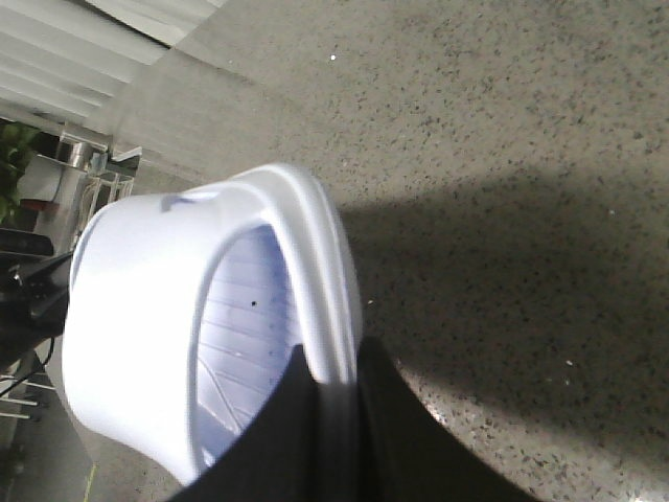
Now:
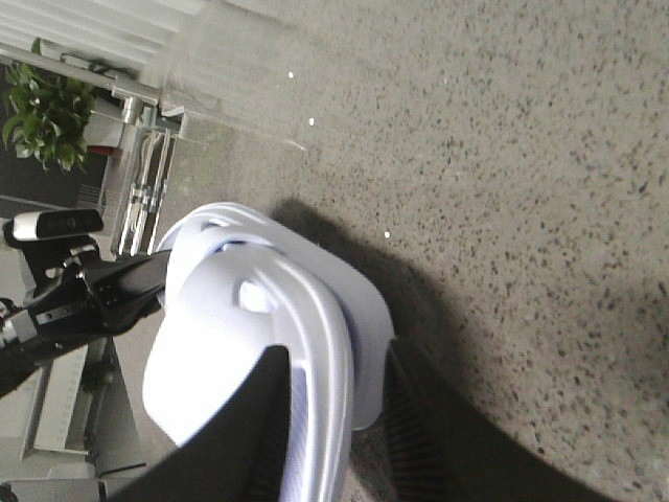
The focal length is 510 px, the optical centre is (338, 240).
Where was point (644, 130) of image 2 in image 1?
[579, 80]
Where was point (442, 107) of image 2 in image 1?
[419, 95]
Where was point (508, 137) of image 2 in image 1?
[477, 105]
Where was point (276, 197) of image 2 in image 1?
hidden
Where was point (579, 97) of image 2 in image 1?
[530, 68]
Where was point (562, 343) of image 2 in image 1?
[535, 236]
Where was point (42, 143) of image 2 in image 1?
out of view
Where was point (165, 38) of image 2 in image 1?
[114, 90]
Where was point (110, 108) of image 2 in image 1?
[47, 160]
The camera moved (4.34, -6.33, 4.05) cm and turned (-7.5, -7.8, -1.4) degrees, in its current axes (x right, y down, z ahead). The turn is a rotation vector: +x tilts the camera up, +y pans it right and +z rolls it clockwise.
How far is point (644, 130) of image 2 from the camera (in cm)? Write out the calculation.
Same point in image 1: (579, 80)
Lens distortion: small
Without the rotation = (579, 80) rotated by (7.5, 7.8, 1.4) degrees = (692, -6)
Disparity in y = -6 − 130 = -136 px
Pixels from centre = -6 − 240 = -246 px
Depth = (focal length × move down − pixels from centre × move ahead) / disparity = (510 × (-6.33) − (-246) × 4.05) / (-136) = (-3228.3 − (-996.3)) / (-136) = -2232 / (-136) = 16.4 cm
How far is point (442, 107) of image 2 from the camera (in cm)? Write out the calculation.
Same point in image 1: (419, 95)
Lens distortion: small
Without the rotation = (419, 95) rotated by (7.5, 7.8, 1.4) degrees = (503, 16)
Disparity in y = 16 − 107 = -91 px
Pixels from centre = 16 − 240 = -224 px
Depth = (focal length × move down − pixels from centre × move ahead) / disparity = (510 × (-6.33) − (-224) × 4.05) / (-91) = (-3228.3 − (-907.2)) / (-91) = -2321.1 / (-91) = 25.5 cm
